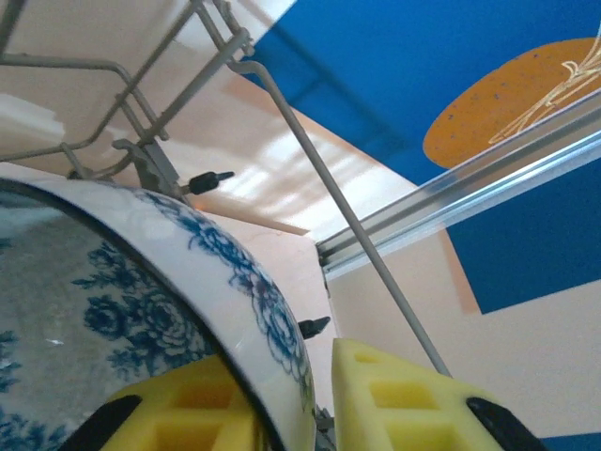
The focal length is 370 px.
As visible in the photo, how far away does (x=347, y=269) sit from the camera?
1.530ft

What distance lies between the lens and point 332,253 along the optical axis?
1.517 feet

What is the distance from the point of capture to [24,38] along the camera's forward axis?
165mm

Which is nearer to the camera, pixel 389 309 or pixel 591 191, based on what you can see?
pixel 591 191

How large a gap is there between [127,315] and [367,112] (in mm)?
217

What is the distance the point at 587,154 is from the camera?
329mm

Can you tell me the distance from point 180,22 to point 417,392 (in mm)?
182

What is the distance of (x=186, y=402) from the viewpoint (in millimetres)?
69

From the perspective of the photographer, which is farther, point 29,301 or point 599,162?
point 599,162

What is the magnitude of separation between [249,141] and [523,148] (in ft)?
0.832

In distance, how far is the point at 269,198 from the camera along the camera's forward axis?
351 mm

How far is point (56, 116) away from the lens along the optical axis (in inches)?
7.92

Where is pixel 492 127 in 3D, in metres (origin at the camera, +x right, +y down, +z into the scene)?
(0.171, -0.087, 0.323)

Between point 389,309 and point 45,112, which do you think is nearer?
point 45,112

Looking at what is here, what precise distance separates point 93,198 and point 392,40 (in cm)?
20.9

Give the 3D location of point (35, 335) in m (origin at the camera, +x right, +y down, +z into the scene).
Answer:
(-0.083, 0.035, 0.116)

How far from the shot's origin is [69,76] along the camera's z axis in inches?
7.27
